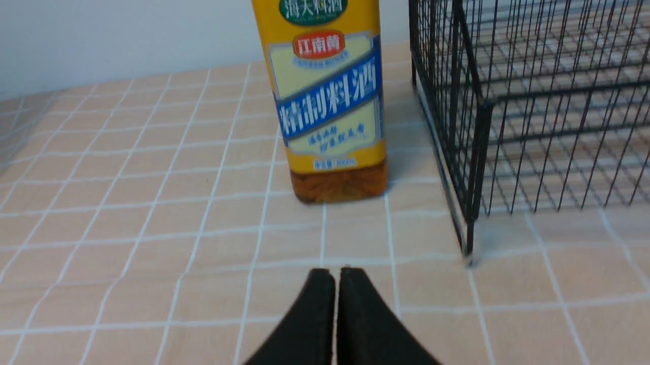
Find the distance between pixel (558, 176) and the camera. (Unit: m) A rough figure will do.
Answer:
0.35
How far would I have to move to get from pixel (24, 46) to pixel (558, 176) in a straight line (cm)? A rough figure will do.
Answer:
60
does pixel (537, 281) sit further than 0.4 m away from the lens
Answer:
no
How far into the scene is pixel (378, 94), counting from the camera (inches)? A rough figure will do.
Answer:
12
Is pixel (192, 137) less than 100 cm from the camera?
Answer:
yes
